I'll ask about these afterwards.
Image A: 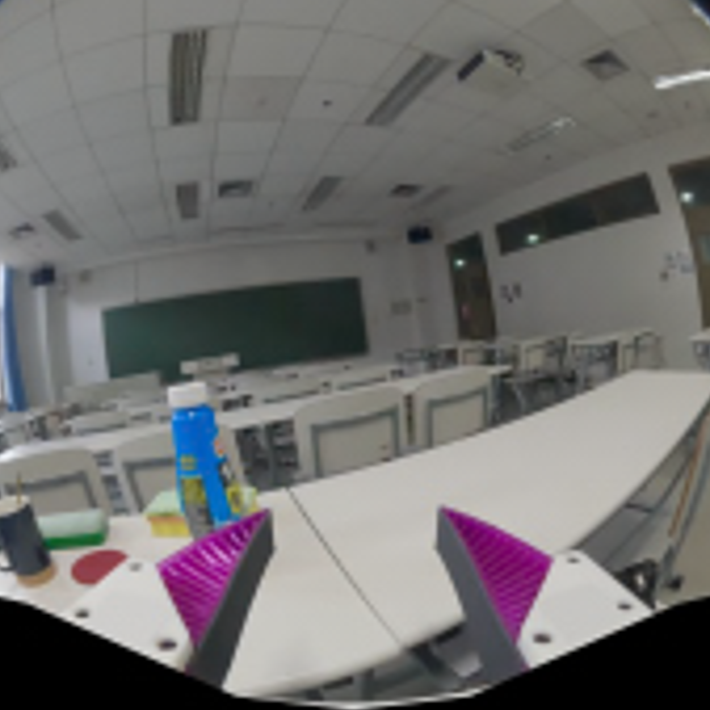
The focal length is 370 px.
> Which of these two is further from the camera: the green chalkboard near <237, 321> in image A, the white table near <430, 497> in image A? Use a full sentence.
Given the green chalkboard near <237, 321> in image A and the white table near <430, 497> in image A, the farther one from the lens is the green chalkboard.
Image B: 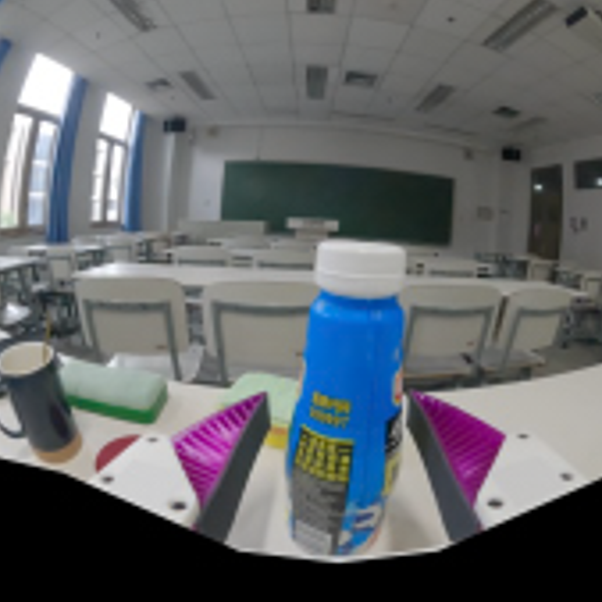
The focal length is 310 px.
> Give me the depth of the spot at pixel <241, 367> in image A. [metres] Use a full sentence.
The range from the camera to the spot at pixel <241, 367> in image A is 5.83 meters.
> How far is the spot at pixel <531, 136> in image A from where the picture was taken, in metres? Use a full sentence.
The estimated depth of the spot at pixel <531, 136> in image A from the camera is 3.15 meters.
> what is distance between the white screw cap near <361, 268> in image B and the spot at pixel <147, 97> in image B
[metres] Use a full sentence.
Taking depth into account, the white screw cap near <361, 268> in image B and the spot at pixel <147, 97> in image B are 5.46 meters apart.
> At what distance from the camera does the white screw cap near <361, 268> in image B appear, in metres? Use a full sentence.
Measured from the camera, the white screw cap near <361, 268> in image B is 0.11 meters away.
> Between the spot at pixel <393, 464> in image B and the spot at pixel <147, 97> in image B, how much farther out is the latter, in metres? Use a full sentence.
Behind the spot at pixel <393, 464> in image B, at a greater camera distance, sits the spot at pixel <147, 97> in image B, by 3.59 meters.
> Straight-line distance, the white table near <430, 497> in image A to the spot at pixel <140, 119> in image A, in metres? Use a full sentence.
The Euclidean distance from the white table near <430, 497> in image A to the spot at pixel <140, 119> in image A measures 3.14 meters.
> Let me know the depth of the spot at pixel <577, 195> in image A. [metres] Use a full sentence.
Looking through the camera, the spot at pixel <577, 195> in image A is about 3.98 meters away.
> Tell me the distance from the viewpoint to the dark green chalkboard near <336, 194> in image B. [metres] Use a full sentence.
The distance from the camera to the dark green chalkboard near <336, 194> in image B is 5.57 meters.
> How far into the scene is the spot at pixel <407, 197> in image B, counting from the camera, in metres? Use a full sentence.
The spot at pixel <407, 197> in image B has a depth from the camera of 5.52 meters.
